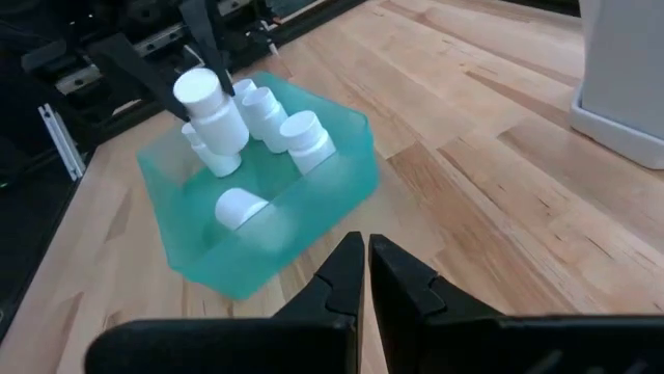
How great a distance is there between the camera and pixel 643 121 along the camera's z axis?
0.211m

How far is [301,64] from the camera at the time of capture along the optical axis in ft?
1.894

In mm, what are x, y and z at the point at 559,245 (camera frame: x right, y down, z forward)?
(139, 36, 209)

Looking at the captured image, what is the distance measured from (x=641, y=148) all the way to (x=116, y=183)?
63.0 cm

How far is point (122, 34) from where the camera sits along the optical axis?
0.245m

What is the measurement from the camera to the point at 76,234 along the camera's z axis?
45.4 centimetres

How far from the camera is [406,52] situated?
0.467 meters

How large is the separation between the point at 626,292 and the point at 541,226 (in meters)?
0.056

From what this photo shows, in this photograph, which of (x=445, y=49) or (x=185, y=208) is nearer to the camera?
(x=185, y=208)

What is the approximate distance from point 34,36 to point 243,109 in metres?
0.459

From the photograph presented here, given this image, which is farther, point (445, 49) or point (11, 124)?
point (11, 124)

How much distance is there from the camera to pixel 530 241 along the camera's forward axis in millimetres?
217

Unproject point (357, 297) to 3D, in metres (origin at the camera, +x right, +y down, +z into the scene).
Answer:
(0.004, 0.021, 0.064)

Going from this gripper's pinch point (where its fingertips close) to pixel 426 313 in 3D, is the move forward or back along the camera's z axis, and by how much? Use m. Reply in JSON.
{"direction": "back", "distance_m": 0.051}

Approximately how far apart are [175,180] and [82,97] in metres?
0.170

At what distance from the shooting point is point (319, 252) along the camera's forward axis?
27.6cm

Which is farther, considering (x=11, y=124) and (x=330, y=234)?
(x=11, y=124)

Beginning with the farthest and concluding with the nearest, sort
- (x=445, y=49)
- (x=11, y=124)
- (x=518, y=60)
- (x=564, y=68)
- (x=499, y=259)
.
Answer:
1. (x=11, y=124)
2. (x=445, y=49)
3. (x=518, y=60)
4. (x=564, y=68)
5. (x=499, y=259)

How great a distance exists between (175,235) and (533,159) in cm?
30.1

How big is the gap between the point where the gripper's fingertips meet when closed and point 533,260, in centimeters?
15.2

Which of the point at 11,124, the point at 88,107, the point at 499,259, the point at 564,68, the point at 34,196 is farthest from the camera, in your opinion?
the point at 11,124

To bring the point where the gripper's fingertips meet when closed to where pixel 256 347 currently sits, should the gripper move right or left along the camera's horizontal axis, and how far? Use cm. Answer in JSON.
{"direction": "left", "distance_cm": 1.9}

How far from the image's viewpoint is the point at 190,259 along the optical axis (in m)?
0.273

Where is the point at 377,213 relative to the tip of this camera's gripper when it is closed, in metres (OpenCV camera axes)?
(0.022, 0.003, 0.173)

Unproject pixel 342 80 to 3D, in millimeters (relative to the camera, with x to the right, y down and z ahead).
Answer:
(6, -154, 478)

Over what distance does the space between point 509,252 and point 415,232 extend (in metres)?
0.066

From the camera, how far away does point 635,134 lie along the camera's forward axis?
217mm
